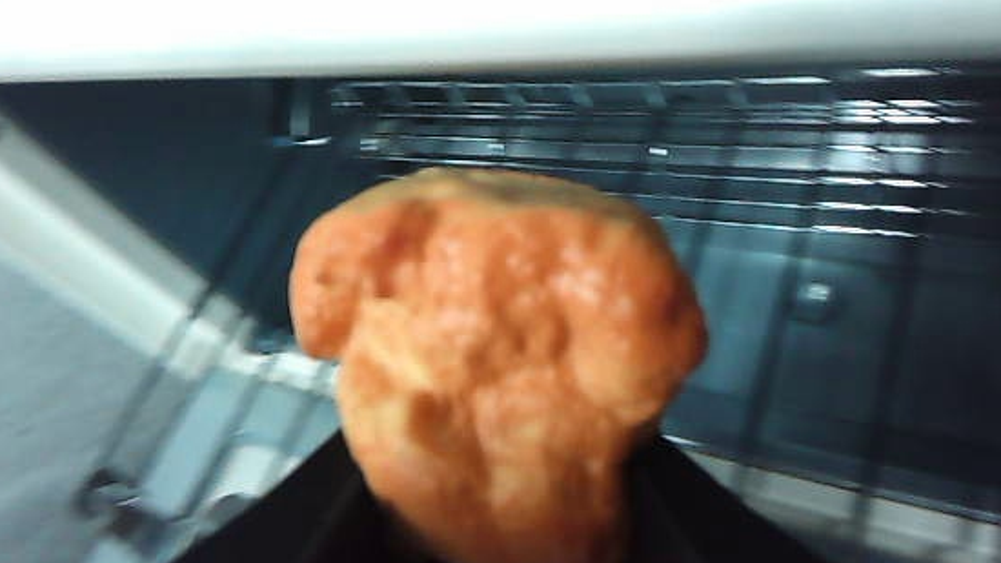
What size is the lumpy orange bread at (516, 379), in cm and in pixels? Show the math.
Real size ≈ 4.3 cm
Edge pixels: (291, 289), (649, 433)
Apparent size = √((649 - 291)² + (433 - 289)²) = 386 px
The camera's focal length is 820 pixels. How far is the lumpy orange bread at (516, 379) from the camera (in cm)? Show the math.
Depth = focal length × real size / apparent size = 820 × 4.3 / 386 = 9.1 cm
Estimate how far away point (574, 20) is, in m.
0.078
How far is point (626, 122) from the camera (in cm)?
30.1
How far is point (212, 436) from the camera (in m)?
0.295
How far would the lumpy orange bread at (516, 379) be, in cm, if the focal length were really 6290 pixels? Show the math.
Depth = focal length × real size / apparent size = 6290 × 4.3 / 386 = 70.1 cm
